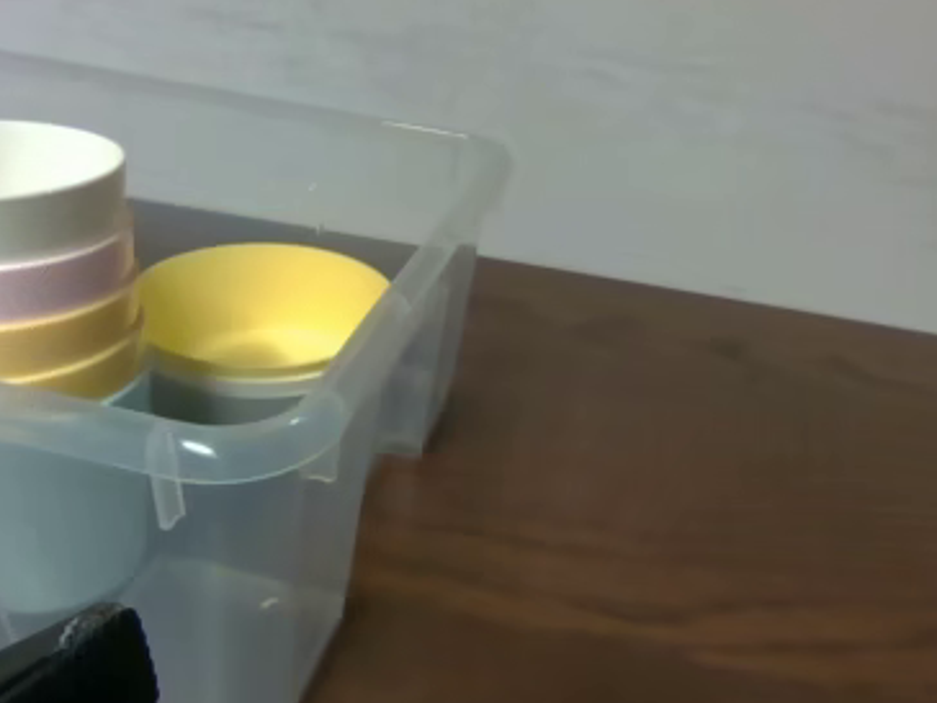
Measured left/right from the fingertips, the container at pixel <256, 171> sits 15 cm left.
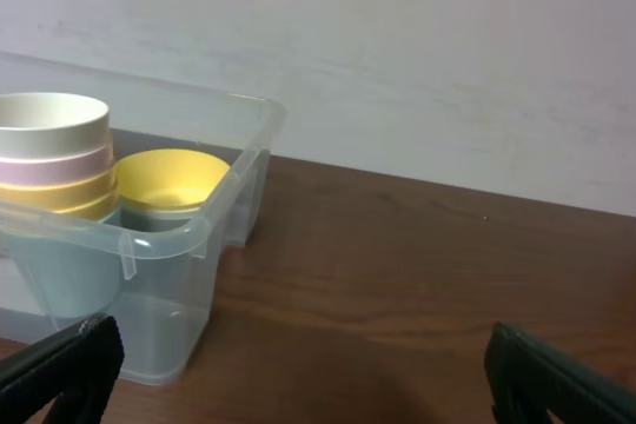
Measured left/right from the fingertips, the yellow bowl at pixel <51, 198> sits 14 cm left.
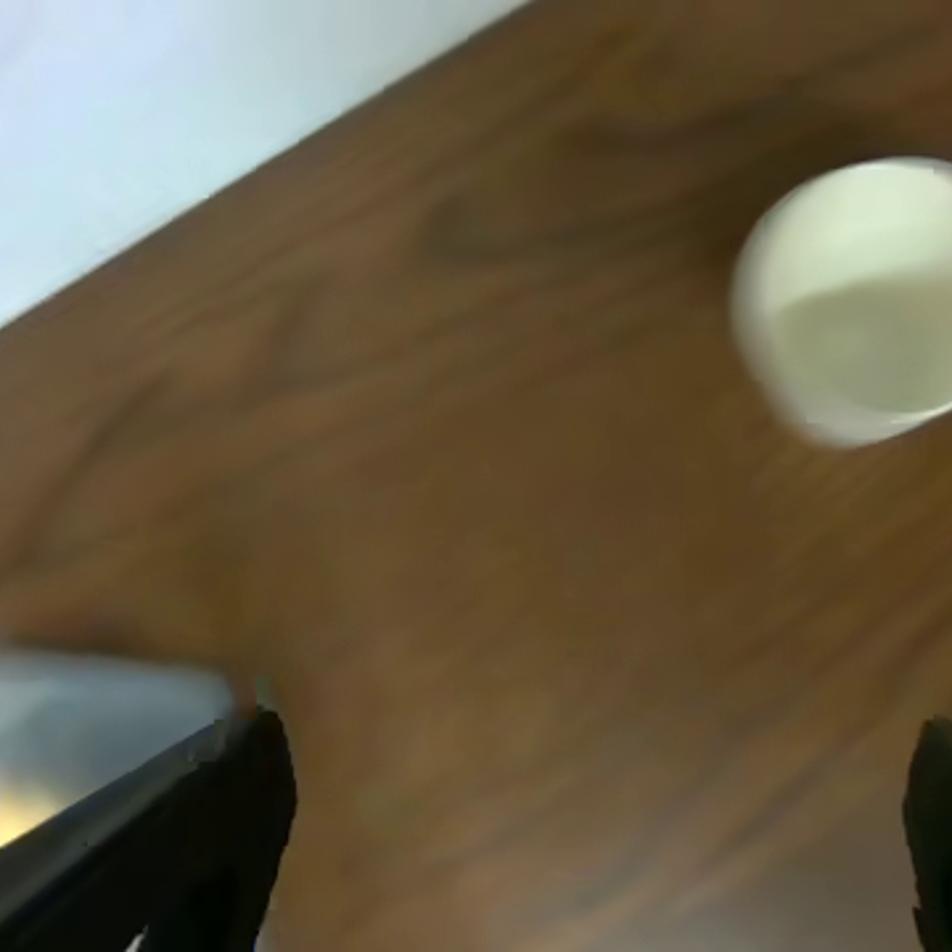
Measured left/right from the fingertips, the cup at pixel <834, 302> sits 9 cm right.
